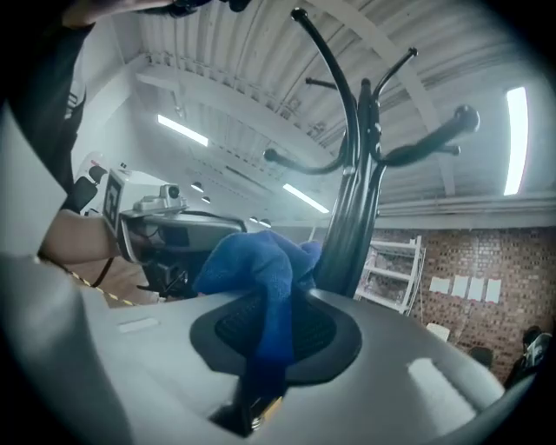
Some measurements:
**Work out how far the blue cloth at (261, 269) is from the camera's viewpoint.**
~0.10 meters

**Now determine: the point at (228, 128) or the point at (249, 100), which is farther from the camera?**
The point at (228, 128)

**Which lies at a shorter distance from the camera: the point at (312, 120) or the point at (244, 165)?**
The point at (312, 120)

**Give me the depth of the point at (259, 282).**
~0.10 meters

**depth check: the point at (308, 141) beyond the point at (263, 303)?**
Yes

